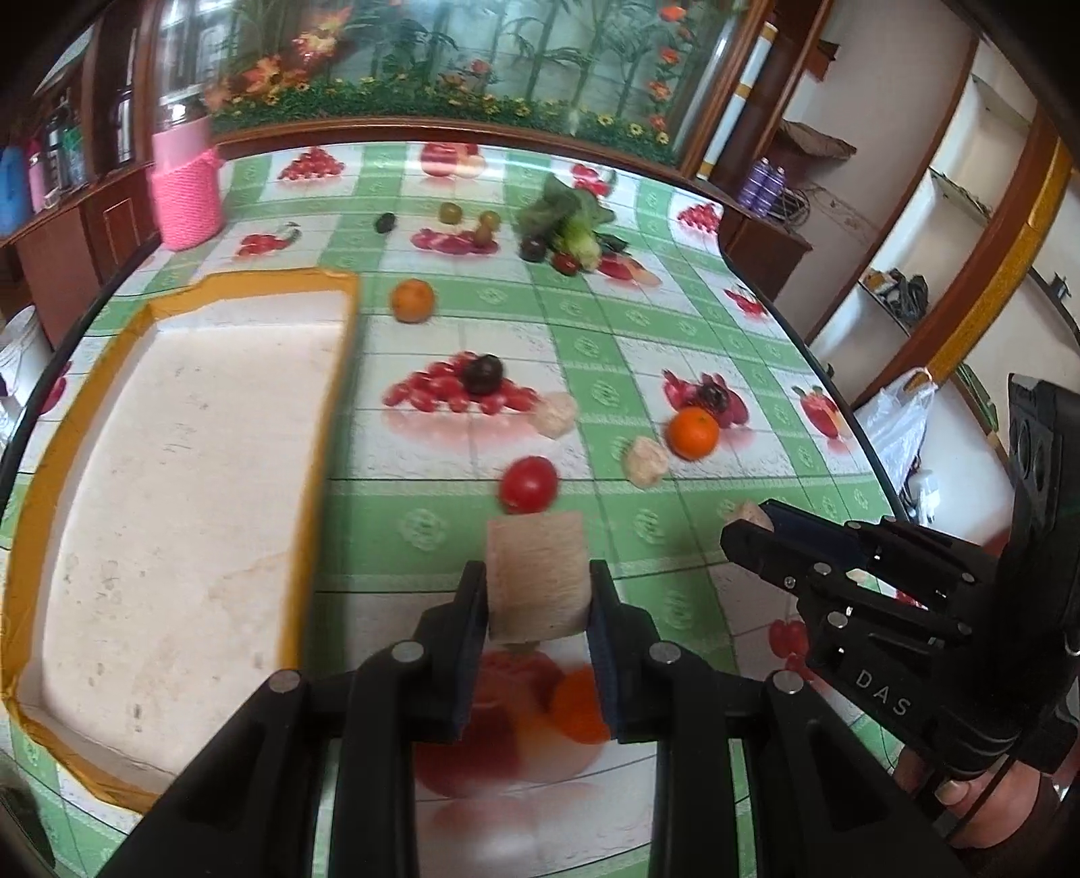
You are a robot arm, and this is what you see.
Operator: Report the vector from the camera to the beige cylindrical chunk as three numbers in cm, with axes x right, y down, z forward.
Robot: (0.1, 2.0, 10.6)
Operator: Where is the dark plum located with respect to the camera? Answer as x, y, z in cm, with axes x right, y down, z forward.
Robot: (-2.9, -5.3, 23.6)
